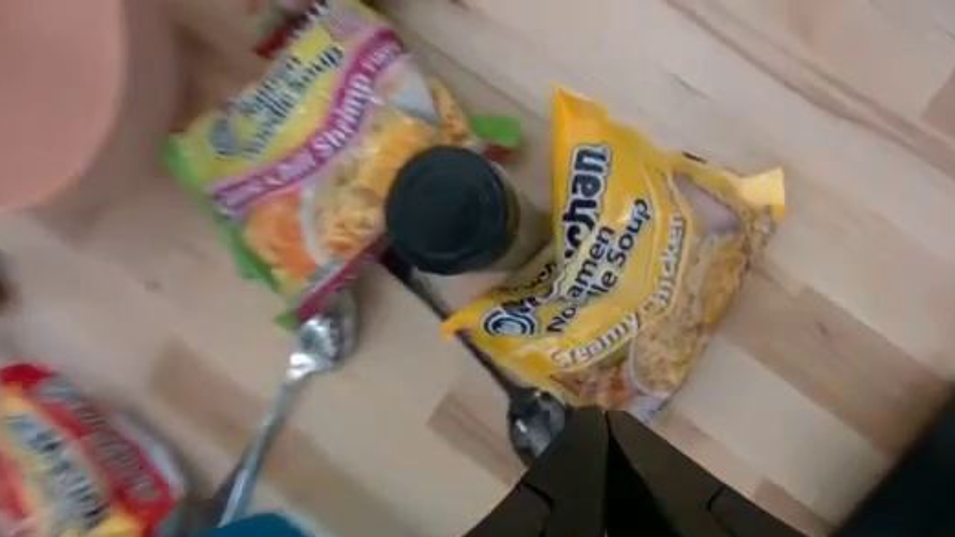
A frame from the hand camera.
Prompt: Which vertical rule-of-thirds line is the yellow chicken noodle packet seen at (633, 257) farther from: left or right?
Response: Left

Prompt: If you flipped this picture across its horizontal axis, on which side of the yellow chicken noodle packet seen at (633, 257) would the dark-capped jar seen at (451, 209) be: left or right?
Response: Left

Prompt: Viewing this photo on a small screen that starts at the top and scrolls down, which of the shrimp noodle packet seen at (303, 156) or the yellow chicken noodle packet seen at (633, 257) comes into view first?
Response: The shrimp noodle packet

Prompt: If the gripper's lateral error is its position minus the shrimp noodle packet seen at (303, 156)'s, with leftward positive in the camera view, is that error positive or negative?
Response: Negative

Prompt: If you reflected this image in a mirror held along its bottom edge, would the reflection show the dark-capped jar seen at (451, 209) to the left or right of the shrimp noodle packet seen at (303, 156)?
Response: Right

